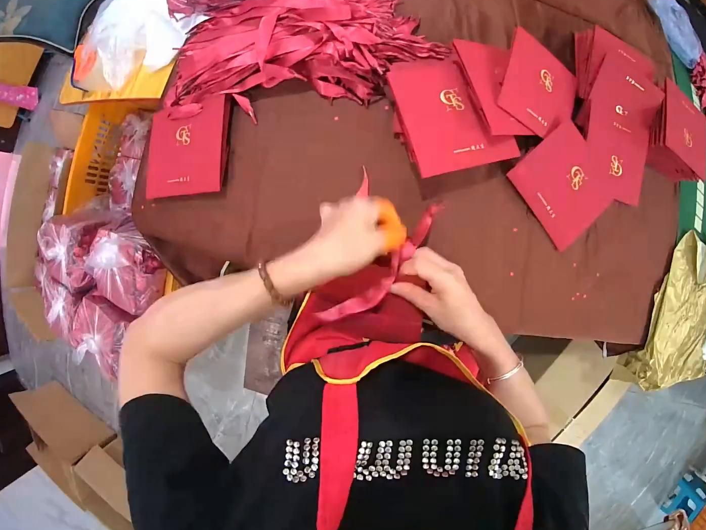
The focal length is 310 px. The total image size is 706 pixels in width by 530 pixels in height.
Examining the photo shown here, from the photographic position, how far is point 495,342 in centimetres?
32.2

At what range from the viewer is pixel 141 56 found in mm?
444

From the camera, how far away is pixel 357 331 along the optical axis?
1.388ft

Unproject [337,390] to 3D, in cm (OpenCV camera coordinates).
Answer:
(-1.2, 9.7, 22.7)

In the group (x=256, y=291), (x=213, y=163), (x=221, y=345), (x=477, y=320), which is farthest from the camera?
(x=221, y=345)

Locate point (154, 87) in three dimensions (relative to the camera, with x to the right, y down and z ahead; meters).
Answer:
(-0.417, -0.368, 0.473)

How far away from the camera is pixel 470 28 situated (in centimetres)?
35.8

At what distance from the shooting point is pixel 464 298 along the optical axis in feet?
1.048

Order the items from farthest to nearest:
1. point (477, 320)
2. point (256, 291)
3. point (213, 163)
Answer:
1. point (213, 163)
2. point (477, 320)
3. point (256, 291)

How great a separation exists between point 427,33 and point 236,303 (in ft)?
1.473

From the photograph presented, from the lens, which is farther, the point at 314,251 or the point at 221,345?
the point at 221,345

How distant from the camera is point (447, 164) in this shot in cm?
33.9

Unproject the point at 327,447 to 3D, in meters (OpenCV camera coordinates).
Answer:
(-0.017, 0.121, 0.181)

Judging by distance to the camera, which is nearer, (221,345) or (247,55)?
(247,55)

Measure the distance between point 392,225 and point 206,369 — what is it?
3.344 feet

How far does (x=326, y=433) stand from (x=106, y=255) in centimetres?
51.9

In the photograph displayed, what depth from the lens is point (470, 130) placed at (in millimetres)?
335

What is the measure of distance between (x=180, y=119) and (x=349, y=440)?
468 millimetres

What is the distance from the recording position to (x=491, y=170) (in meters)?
0.385

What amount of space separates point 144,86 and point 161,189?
0.319m

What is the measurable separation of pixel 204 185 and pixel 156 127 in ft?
0.510

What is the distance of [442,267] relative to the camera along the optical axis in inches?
12.31
